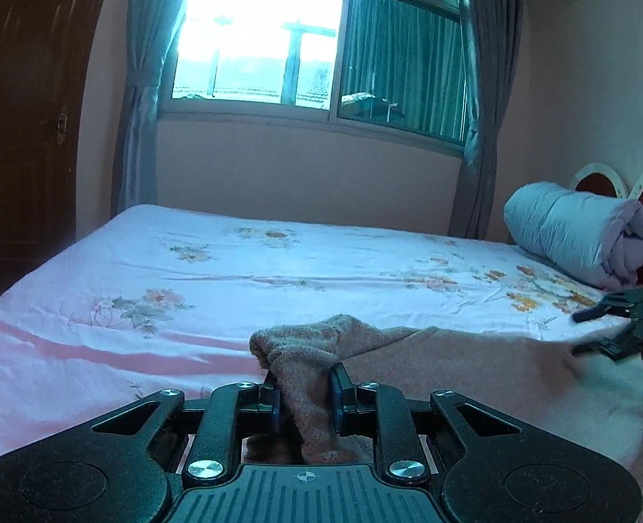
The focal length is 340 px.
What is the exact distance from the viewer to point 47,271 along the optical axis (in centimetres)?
36.5

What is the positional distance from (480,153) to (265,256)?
1.473 meters

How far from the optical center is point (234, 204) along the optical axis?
1.421 m

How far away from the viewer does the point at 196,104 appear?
128.6 cm

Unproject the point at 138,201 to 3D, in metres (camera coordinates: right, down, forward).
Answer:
(-0.711, -0.248, 1.199)

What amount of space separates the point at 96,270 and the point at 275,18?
1.520 m

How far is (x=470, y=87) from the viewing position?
60.79 inches

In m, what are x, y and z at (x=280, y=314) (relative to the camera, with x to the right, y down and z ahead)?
(-0.046, 0.060, 0.380)

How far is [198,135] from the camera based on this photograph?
4.307ft

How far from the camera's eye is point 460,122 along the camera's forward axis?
1677 millimetres

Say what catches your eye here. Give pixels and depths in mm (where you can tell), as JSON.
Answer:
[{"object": "window", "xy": [307, 61]}, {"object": "dark door", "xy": [22, 130]}, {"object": "bed", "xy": [215, 273], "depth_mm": 482}, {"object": "rolled grey quilt", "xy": [578, 236], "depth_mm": 878}]

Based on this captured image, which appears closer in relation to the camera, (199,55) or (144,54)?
(144,54)

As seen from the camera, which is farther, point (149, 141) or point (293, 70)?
point (293, 70)

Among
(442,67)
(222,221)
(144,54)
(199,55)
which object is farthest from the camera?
(442,67)

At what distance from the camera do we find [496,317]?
44.0 centimetres

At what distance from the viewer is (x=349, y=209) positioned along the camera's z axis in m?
1.564

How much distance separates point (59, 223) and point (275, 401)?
1622 millimetres

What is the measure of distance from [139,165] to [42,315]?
3.583 ft
